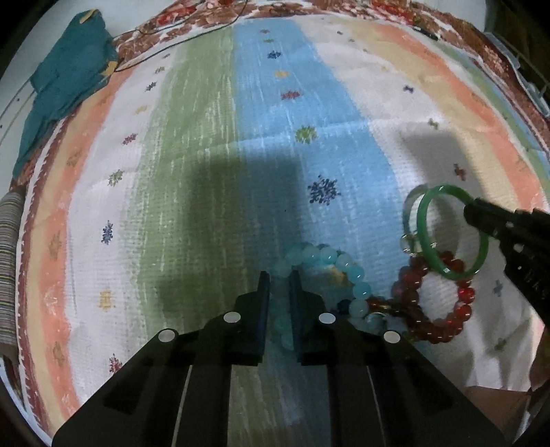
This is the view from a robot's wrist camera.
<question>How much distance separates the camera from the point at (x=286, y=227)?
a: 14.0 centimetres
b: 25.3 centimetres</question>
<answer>a</answer>
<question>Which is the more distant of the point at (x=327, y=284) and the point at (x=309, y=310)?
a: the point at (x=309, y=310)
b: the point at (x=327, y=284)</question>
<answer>b</answer>
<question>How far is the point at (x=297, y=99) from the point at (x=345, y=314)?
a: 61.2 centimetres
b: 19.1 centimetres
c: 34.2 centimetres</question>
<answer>b</answer>
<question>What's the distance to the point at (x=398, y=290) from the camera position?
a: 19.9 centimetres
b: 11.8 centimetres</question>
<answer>b</answer>
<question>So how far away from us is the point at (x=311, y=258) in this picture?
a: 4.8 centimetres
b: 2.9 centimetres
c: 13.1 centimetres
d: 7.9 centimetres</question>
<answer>c</answer>
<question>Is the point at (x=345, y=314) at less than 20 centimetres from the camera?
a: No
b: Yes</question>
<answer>b</answer>
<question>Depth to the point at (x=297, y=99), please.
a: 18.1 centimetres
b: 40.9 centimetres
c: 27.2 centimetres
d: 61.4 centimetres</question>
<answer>a</answer>
